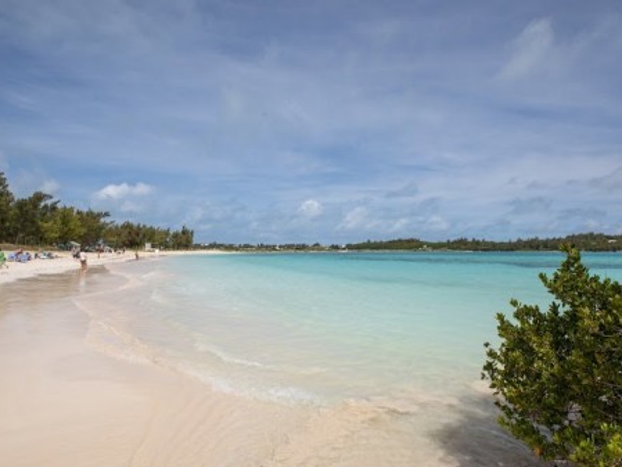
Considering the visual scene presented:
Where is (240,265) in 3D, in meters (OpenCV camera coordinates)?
(-11.46, 5.16, 77.45)

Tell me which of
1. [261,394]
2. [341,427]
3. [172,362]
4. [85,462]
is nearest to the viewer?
[85,462]

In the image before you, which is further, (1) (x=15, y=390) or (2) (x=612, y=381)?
(1) (x=15, y=390)

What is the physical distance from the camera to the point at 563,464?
216 inches

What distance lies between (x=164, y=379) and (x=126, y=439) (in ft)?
9.86

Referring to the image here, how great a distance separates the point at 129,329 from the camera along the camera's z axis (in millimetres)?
14904

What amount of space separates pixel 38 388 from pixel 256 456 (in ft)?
14.8

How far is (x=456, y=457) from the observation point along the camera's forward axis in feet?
20.5

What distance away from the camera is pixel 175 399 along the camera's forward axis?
807cm

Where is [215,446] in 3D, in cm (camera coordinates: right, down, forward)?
(-126, 282, 632)

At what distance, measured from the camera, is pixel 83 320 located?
15.9 m

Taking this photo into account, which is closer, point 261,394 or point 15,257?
point 261,394

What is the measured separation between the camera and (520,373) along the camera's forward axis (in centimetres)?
488

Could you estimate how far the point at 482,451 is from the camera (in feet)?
21.4

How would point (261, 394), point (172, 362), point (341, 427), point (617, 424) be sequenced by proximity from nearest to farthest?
point (617, 424)
point (341, 427)
point (261, 394)
point (172, 362)

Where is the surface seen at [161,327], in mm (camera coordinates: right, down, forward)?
(-4854, 3055, 15494)

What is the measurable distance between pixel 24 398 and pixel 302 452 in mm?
4736

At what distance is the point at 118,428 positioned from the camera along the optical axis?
21.7 feet

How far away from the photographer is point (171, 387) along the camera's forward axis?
28.7ft

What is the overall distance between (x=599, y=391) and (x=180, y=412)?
19.1 ft

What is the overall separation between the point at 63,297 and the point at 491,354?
2257cm

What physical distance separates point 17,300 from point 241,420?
1790cm

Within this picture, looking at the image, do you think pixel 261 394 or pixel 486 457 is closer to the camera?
pixel 486 457
